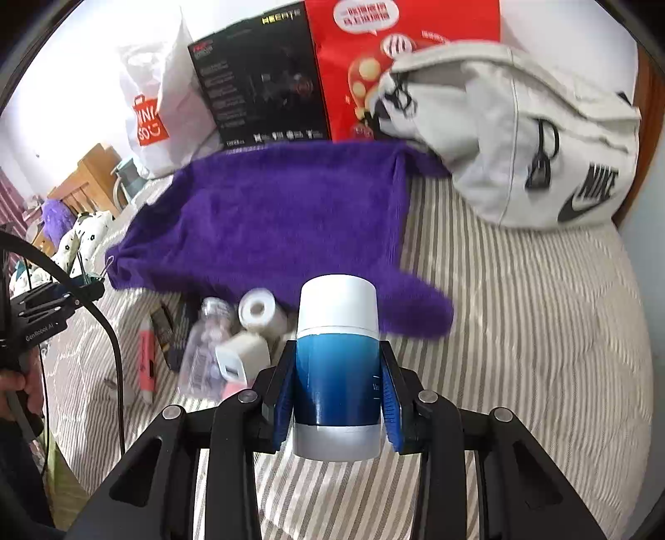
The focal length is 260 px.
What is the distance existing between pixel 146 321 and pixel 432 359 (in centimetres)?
27.2

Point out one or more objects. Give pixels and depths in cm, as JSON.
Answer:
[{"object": "Nike backpack", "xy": [520, 137], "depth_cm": 14.1}, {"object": "purple towel", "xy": [283, 220], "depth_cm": 26.0}, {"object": "striped bed", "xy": [520, 332], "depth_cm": 16.5}]

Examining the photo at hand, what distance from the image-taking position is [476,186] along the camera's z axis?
0.679 ft

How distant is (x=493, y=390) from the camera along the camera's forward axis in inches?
5.77

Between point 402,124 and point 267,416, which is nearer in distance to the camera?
point 267,416

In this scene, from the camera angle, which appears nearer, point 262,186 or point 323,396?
point 323,396

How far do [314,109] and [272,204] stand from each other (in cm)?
17.1

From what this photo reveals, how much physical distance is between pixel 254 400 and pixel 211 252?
22.0 centimetres

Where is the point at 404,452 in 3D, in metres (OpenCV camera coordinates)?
(0.020, 0.051, 0.063)

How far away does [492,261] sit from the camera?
20.5cm

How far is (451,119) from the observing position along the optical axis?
0.593 feet

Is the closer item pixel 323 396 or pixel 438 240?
pixel 323 396

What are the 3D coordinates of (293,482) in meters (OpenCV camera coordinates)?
(-0.030, 0.135, 0.132)

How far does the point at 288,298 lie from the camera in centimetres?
17.9

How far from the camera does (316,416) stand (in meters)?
0.083

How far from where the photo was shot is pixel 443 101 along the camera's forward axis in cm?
17.6

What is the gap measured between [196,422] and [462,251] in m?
0.234

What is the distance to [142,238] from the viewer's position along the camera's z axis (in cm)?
26.4
